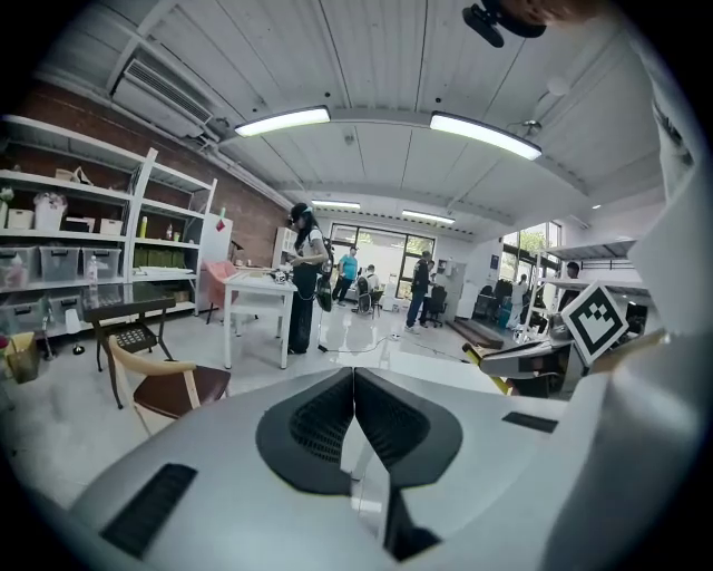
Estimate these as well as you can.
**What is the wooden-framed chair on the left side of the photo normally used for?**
It is normally used for a person to sit on.

**Looking from the camera, how much further away is the spot at (380, 340) than the spot at (474, 351)?**
The spot at (380, 340) is farther by 2.42 m.

**How far does the person near (303, 278) lie from the point of view of this shot?**
That's 1.63 m.

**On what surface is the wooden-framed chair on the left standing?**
A pale, shiny floor.

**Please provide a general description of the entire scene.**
The photo shows a bright indoor workspace seen through a wide-angle lens, with dark gripper fingers in the foreground. Shelves holding bins and other items stand along the left side, near a wooden-framed chair and a white table. Several people are standing or sitting around the room, and large windows are visible at the back.

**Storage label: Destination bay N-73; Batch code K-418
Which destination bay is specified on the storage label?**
The destination bay specified on the label is N-73.

